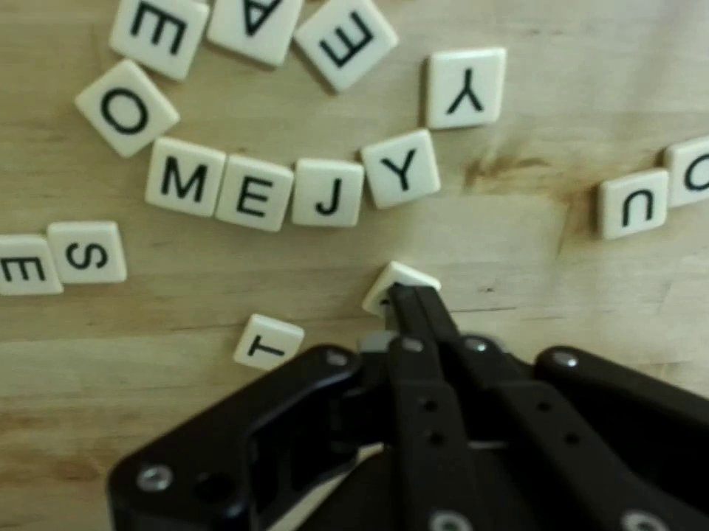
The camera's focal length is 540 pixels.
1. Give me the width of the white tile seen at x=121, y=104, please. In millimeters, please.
Around 19 mm
